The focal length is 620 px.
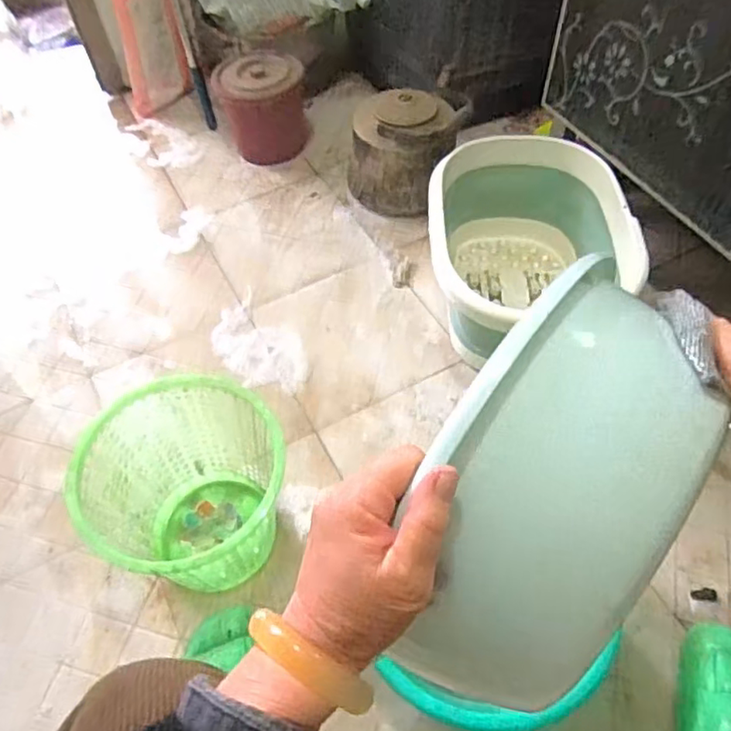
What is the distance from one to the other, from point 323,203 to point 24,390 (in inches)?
29.07

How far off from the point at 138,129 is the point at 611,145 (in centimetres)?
118.5

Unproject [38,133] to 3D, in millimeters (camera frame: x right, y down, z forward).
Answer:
(-863, -612, 1634)

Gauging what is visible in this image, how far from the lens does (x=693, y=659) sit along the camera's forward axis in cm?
82.3

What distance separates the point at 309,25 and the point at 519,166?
31.69 inches

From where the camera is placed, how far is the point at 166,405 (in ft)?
2.764

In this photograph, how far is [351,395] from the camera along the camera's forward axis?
1.106m

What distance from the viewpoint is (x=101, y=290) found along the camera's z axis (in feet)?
4.117

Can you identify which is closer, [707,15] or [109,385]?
[707,15]

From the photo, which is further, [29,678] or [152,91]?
[152,91]

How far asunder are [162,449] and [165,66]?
114.8 centimetres

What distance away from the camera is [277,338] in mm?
1181

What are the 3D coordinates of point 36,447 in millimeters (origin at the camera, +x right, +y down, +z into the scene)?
(-554, 138, 1044)

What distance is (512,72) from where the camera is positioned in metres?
1.500

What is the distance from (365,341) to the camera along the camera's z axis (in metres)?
1.174

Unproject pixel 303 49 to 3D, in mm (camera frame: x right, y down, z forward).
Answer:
(-165, -850, 1665)

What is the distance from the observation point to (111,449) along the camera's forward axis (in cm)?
82.0

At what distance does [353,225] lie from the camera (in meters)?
1.372

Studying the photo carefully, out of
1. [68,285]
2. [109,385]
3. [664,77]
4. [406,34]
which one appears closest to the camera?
[664,77]

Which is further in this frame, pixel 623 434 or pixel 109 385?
pixel 109 385

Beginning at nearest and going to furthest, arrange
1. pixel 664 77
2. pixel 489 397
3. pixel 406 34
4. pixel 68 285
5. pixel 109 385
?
pixel 489 397, pixel 664 77, pixel 109 385, pixel 68 285, pixel 406 34

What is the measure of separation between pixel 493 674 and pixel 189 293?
1053 millimetres

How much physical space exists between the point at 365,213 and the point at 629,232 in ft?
1.911
